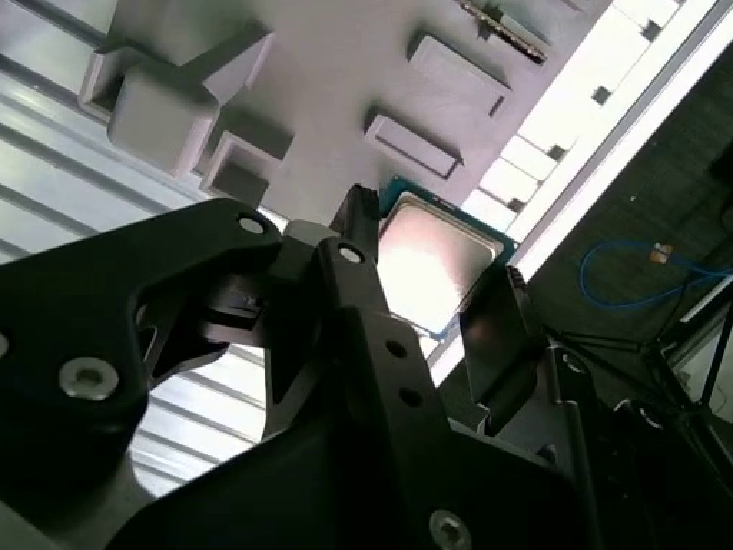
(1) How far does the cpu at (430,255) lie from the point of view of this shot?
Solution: Somewhere near 14.5 cm.
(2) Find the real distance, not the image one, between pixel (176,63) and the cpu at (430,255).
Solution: Roughly 23.5 cm.
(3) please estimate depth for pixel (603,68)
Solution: Its depth is about 31.3 cm.
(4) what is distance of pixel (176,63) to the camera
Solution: The camera is 31.5 cm from pixel (176,63).
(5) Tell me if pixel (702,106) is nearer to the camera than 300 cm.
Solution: Yes.
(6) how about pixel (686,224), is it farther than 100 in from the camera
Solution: No.
